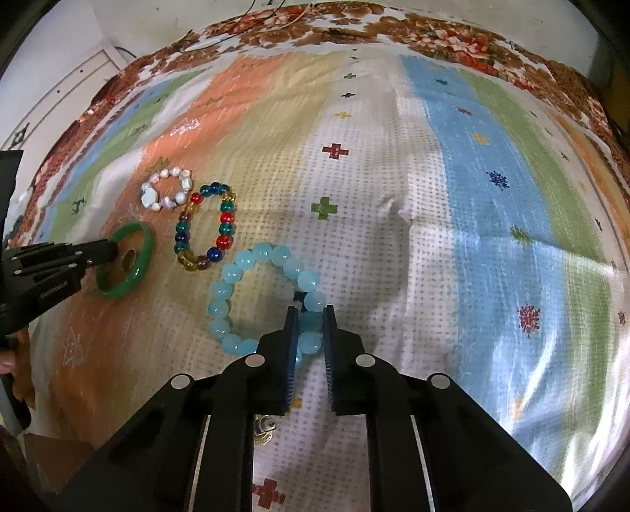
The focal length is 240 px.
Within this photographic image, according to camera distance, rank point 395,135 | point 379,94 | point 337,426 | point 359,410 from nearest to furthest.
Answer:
point 359,410 → point 337,426 → point 395,135 → point 379,94

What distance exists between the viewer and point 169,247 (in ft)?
0.507

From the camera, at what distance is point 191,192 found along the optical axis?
0.176m

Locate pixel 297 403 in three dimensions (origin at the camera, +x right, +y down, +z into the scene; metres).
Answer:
(-0.008, 0.070, 0.102)

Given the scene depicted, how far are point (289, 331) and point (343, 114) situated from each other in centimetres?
20.2

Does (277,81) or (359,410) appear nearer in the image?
(359,410)

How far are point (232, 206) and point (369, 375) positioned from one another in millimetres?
136

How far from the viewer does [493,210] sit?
0.138 m

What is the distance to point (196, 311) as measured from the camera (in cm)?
12.9

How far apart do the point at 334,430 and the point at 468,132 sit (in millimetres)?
268

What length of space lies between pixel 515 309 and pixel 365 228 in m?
0.110

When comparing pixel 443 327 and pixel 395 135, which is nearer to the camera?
pixel 443 327

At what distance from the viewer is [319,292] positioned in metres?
0.126

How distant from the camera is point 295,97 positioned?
23.4 cm

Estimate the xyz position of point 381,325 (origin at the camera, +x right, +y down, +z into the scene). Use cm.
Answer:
(3.4, 3.4, 11.5)

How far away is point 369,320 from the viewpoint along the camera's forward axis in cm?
11.7

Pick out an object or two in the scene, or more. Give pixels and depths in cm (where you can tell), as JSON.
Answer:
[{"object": "pale blue bead bracelet", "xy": [236, 271]}, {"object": "green bangle", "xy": [139, 262]}, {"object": "floral spread", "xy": [452, 35]}, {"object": "gold trinket", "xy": [264, 427], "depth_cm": 9.6}]

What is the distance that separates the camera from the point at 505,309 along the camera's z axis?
0.108m
